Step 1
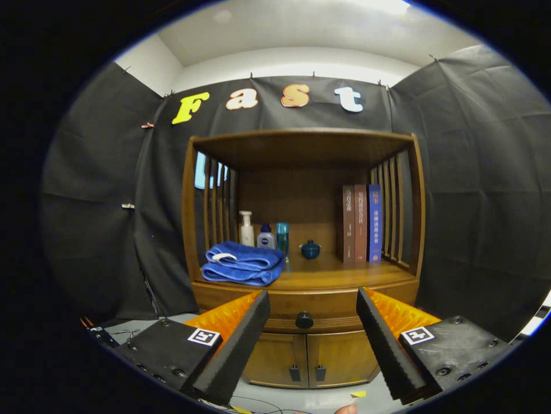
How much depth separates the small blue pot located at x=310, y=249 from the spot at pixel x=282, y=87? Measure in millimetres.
588 mm
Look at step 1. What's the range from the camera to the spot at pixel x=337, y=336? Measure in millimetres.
324 mm
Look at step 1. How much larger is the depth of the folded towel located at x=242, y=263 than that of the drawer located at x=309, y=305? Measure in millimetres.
72 mm
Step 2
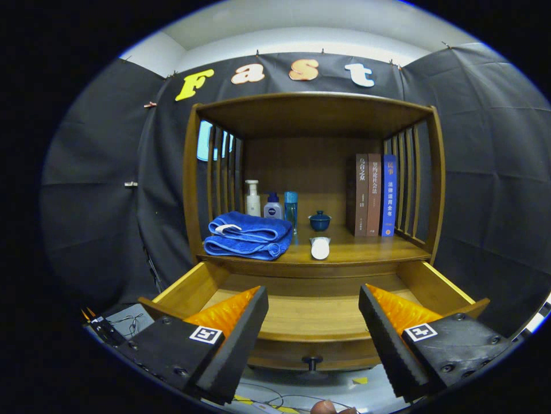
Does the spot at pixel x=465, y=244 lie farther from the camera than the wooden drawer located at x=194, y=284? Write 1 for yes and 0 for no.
1
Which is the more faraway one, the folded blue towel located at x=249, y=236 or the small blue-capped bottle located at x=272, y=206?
the small blue-capped bottle
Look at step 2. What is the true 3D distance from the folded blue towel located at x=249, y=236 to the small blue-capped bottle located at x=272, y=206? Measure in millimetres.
210 mm
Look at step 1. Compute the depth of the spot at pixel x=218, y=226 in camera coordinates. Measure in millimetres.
586 mm
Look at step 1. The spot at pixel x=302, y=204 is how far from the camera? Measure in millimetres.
702 mm
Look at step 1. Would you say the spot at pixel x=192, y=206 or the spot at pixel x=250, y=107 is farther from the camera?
the spot at pixel x=250, y=107
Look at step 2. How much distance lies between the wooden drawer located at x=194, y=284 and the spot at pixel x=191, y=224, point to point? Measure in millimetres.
146 mm
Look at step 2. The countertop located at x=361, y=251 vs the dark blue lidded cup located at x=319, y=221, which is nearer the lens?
the countertop
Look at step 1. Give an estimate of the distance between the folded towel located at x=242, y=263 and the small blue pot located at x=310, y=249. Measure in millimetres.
252 mm
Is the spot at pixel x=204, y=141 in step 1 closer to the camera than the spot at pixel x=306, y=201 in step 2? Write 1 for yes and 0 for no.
1
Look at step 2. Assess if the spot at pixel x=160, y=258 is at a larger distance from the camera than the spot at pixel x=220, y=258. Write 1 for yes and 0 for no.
1
